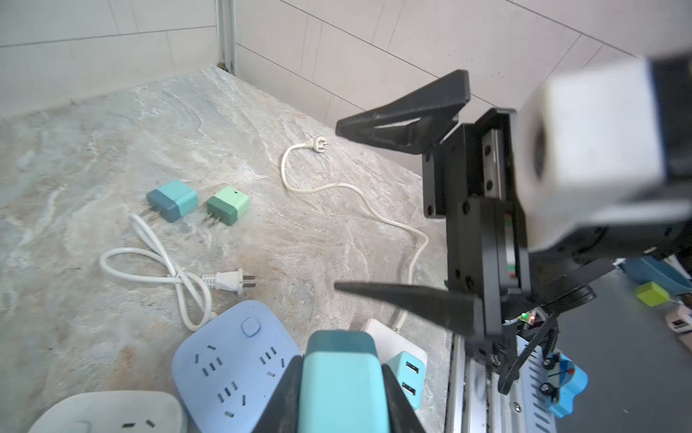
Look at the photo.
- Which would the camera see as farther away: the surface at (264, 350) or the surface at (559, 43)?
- the surface at (559, 43)
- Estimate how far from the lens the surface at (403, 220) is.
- 463 millimeters
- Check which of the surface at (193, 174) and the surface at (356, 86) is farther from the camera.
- the surface at (356, 86)
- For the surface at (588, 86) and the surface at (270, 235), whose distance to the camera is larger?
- the surface at (270, 235)
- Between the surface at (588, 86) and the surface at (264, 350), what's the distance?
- 264 millimeters
